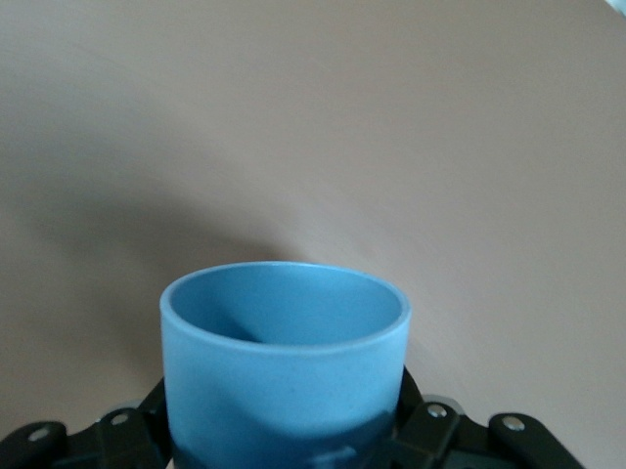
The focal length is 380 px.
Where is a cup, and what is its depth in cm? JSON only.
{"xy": [284, 352], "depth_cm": 9.0}
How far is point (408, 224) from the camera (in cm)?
23.6
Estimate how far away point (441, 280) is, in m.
0.24
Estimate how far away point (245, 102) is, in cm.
22.1
